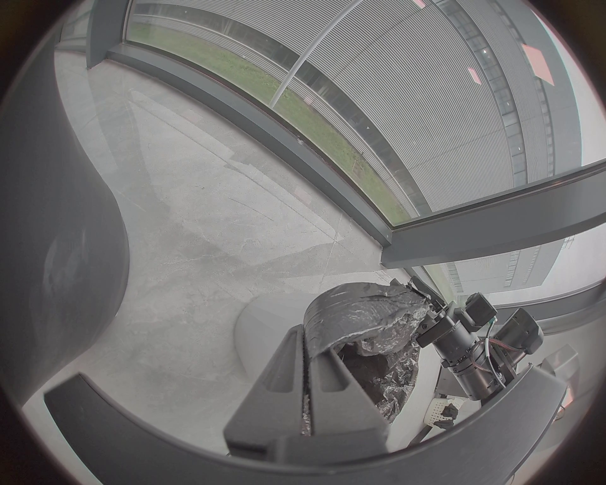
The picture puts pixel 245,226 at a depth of 359 millimetres.
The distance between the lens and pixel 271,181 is 421 millimetres.
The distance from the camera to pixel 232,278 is 322 millimetres.
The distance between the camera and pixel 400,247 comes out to 589 millimetres.
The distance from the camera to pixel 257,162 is 406 millimetres.
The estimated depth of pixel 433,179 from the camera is 408 millimetres.
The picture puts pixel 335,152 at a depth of 470 millimetres.
